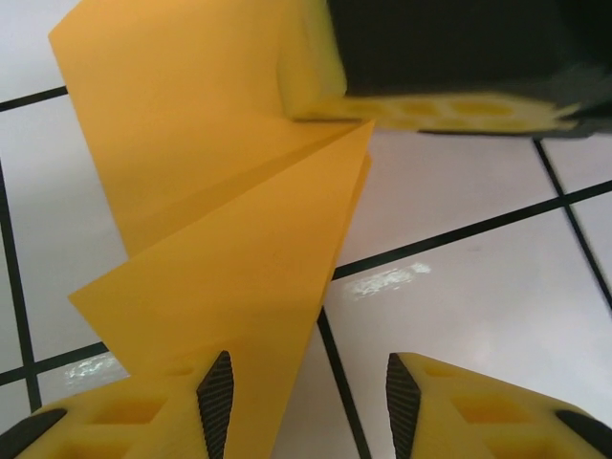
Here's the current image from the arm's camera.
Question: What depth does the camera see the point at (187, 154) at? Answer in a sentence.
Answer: The camera is 143 millimetres from the point at (187, 154).

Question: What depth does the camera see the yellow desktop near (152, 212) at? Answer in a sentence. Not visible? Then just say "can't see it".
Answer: can't see it

